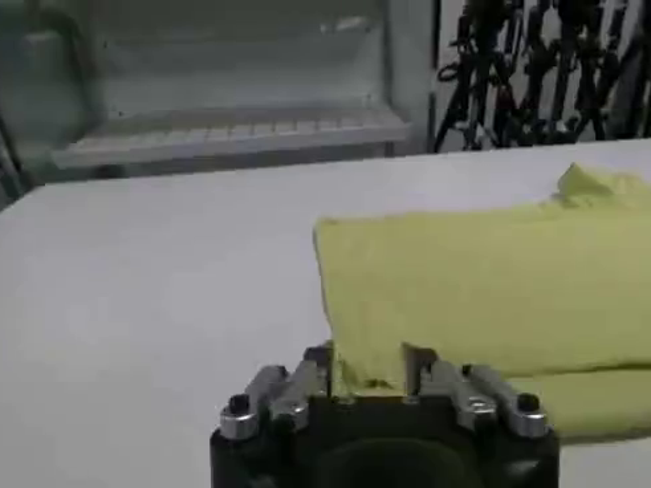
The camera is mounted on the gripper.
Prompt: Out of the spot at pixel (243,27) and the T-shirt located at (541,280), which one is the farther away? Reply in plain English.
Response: It would be the spot at pixel (243,27).

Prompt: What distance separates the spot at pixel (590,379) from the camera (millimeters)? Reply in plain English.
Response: Estimated at 265 mm.

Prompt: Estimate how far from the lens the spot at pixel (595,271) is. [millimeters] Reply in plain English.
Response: It's roughly 373 mm from the lens.

